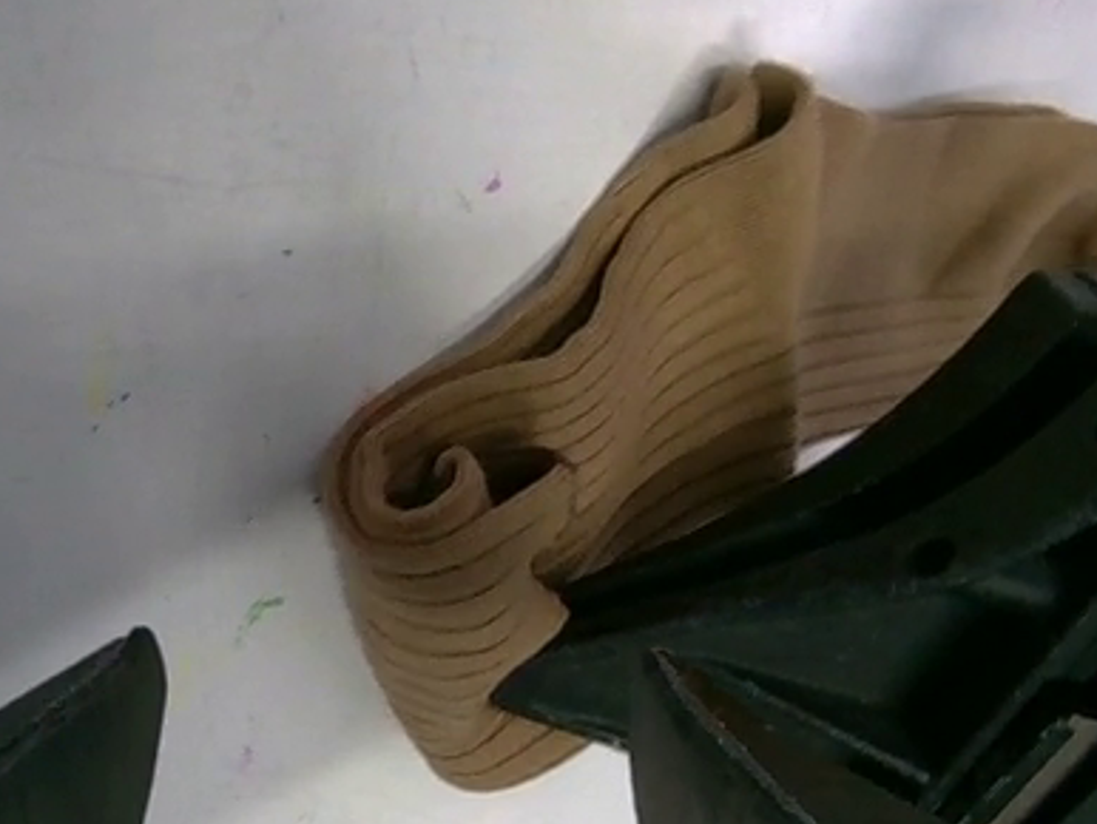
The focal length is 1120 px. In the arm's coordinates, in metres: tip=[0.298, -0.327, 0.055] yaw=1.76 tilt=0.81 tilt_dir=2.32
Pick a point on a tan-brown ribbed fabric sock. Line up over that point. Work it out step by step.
Tan-brown ribbed fabric sock: at (797, 257)
Going straight down, the gripper lands at: (219, 549)
Offset right in the image ~ 0.128 m
Offset up in the image ~ 0.030 m
Image right, in the arm's axes = (cos(yaw), sin(yaw)) = (cos(1.76), sin(1.76)) = (-0.188, 0.982)
Image up, in the arm's axes = (-sin(yaw), cos(yaw)) = (-0.982, -0.188)
Move = offset right * image right + offset up * image up = 0.128 * (-0.188, 0.982) + 0.030 * (-0.982, -0.188) = (-0.054, 0.120) m
Goal = tip + move = (0.298, -0.327) + (-0.054, 0.120) = (0.244, -0.207) m
Distance to move = sqrt((-0.054)**2 + 0.120**2) = 0.132 m
Lined up before moving (within 0.02 m)? 0.132 >= 0.02, so no
